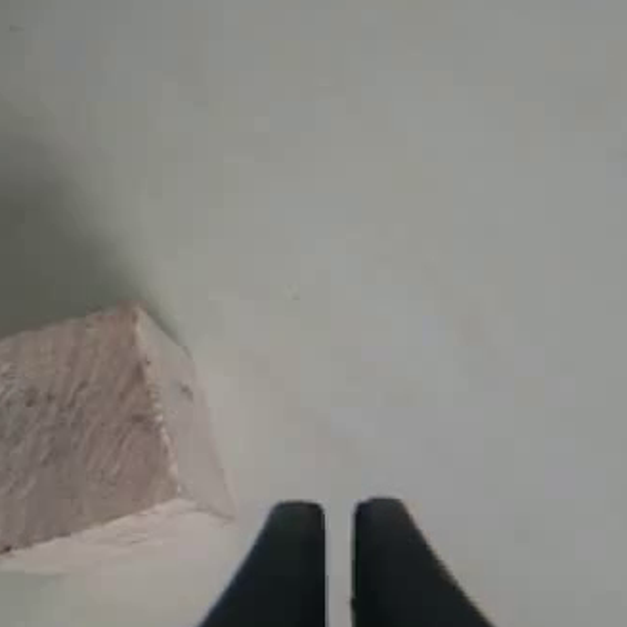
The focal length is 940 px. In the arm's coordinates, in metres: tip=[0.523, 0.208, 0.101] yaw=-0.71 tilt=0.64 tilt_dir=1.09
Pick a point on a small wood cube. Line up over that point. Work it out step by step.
Small wood cube: at (77, 423)
Spot straight below the gripper: (403, 571)
Gap right in the image ≈ -0.071 m
Gap up in the image ≈ 0.032 m
Image right, in the arm's axes = (cos(yaw), sin(yaw)) = (cos(-0.71), sin(-0.71)) = (0.758, -0.652)
Image up, in the arm's axes = (-sin(yaw), cos(yaw)) = (0.652, 0.758)
Move = gap right × image right + gap up × image up = -0.071 × (0.758, -0.652) + 0.032 × (0.652, 0.758) = (-0.033, 0.071) m
New position = tip + move = (0.523, 0.208) + (-0.033, 0.071) = (0.490, 0.279) m
Distance to move = √((-0.033)² + 0.071²) = 0.078 m
Lined up before the move (within 0.02 m)? 0.078 ≥ 0.02, so no
